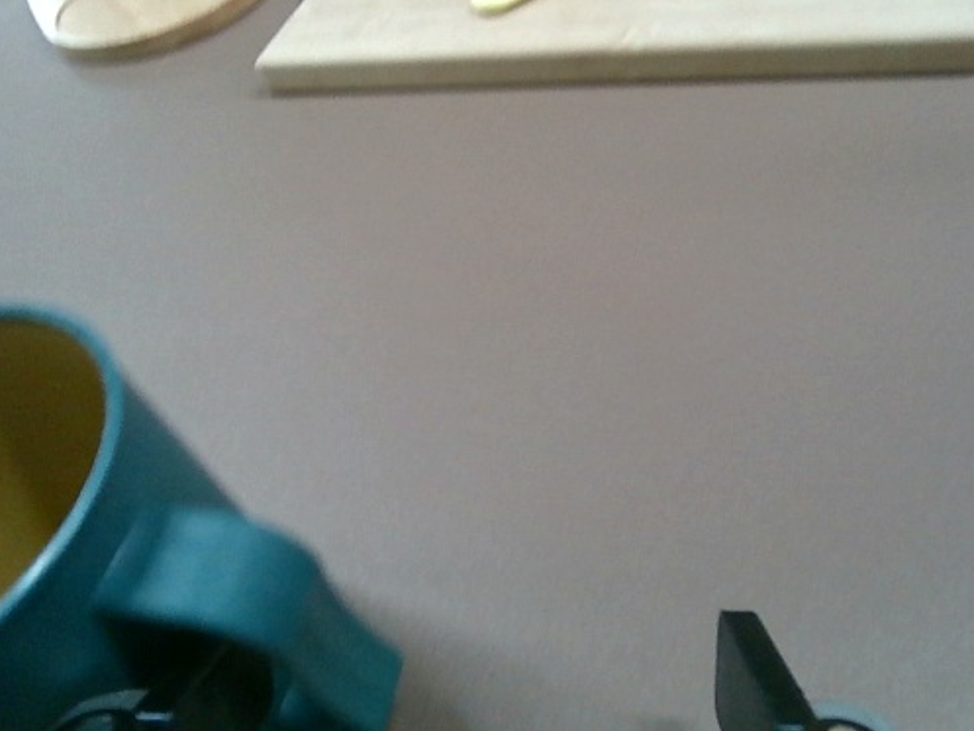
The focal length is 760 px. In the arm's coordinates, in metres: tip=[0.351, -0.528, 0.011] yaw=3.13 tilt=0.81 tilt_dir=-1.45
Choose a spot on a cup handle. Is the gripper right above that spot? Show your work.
Cup handle: at (247, 616)
Going straight down, the gripper lands at: (512, 683)
Offset right in the picture: about -0.026 m
Offset up in the picture: about -0.013 m (as if seen from straight overhead; perspective puts the point's pixel above the landing spot)
Picture right, in the arm's axes = (cos(yaw), sin(yaw)) = (cos(3.13), sin(3.13)) = (-1.000, 0.012)
Picture up, in the arm's axes = (-sin(yaw), cos(yaw)) = (-0.012, -1.000)
Move = offset right * picture right + offset up * picture up = -0.026 * (-1.000, 0.012) + (-0.013) * (-0.012, -1.000) = (0.026, 0.013) m
New position = tip + move = (0.351, -0.528) + (0.026, 0.013) = (0.377, -0.515) m
Length of the move = sqrt(0.026^2 + 0.013^2) = 0.029 m
Lined up (within 0.02 m)? 0.029 >= 0.02, so no
